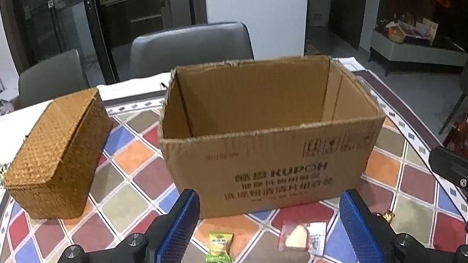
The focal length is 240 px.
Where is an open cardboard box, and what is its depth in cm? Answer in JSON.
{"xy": [268, 146], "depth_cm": 21.9}
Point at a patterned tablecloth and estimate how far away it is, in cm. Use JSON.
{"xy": [140, 176], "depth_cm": 34.5}
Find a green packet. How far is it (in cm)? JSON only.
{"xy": [219, 247], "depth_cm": 25.4}
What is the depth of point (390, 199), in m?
0.317
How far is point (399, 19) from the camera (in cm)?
205.8
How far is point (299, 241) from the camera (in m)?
0.265
